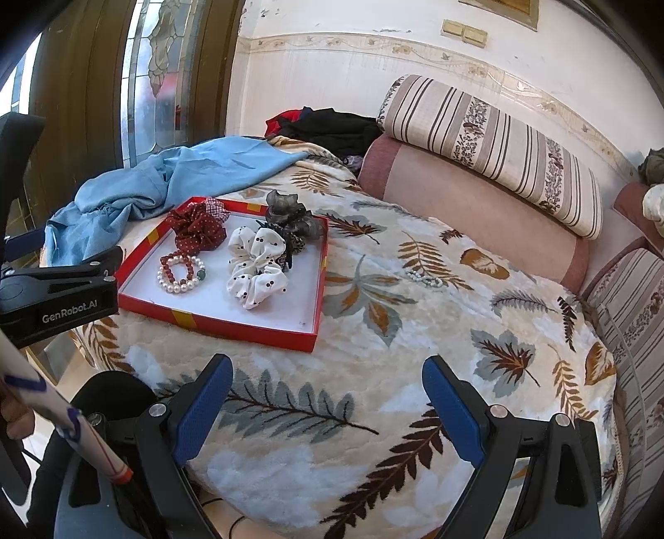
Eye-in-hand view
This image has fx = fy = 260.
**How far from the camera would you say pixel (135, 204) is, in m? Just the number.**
0.351

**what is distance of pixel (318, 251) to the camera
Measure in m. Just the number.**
0.395

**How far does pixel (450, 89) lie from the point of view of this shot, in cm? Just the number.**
55.3

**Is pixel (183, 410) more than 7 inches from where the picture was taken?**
nope

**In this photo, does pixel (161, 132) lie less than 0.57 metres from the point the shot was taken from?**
nope

